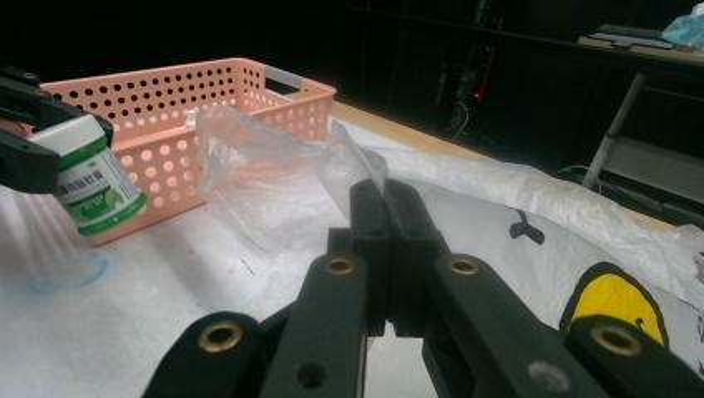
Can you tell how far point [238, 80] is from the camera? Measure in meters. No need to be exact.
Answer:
0.54m
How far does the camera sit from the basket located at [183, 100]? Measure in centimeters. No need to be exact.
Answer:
50cm
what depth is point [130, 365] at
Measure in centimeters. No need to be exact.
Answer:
21cm
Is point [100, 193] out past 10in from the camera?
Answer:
No
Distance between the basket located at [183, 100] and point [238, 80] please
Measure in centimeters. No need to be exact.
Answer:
8cm
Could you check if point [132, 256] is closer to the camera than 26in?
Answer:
Yes
